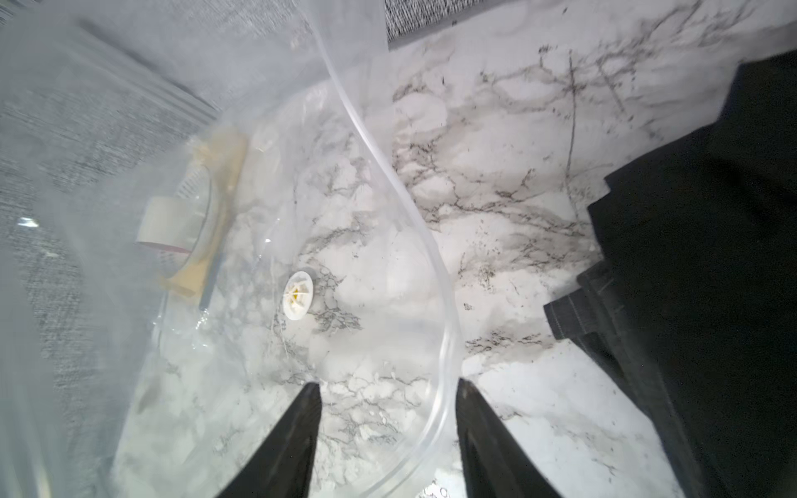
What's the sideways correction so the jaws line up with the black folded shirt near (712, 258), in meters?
right by 0.143

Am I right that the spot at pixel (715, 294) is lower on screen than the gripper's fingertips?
no

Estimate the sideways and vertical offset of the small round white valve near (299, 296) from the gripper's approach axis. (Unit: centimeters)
left by 11.5, down by 12.6

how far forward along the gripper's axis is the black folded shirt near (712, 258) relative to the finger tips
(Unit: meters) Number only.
0.046

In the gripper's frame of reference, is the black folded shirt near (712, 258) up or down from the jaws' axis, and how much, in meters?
up by 0.026

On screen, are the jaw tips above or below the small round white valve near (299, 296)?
below

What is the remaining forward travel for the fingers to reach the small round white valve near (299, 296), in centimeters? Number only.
22.3

